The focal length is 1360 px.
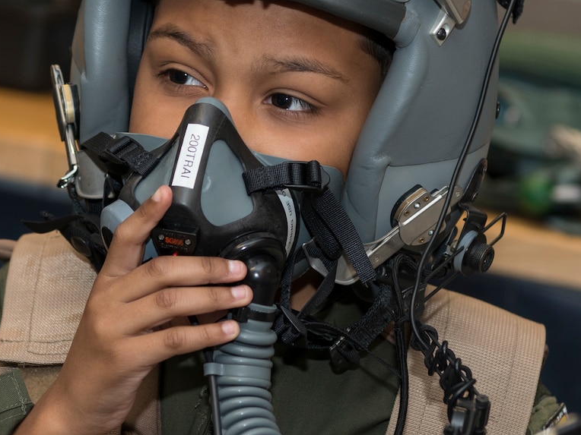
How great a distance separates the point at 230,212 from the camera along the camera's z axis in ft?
3.46

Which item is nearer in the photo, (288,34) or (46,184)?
(288,34)

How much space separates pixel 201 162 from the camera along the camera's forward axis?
1.03 m

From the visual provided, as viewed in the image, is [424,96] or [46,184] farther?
[46,184]

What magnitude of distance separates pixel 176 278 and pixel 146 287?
0.08ft

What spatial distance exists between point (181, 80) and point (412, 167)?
208mm

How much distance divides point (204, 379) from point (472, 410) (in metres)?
0.30

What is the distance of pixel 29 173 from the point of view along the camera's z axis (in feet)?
6.16

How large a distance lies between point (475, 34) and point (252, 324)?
0.33 meters

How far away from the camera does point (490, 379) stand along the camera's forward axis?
117 centimetres

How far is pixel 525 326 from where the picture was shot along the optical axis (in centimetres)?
121

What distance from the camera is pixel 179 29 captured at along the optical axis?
1.11 meters

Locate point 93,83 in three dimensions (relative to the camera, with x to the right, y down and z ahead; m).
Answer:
(-0.17, -0.12, 1.20)

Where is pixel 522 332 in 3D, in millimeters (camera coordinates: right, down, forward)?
(205, 102, 1198)

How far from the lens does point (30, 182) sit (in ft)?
6.23

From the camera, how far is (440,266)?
3.81 ft

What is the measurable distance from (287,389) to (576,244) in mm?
700

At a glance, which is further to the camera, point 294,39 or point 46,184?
point 46,184

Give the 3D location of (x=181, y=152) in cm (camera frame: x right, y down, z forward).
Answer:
(-8, -5, 104)

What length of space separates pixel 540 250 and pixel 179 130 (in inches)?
34.0

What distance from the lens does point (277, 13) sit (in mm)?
1101
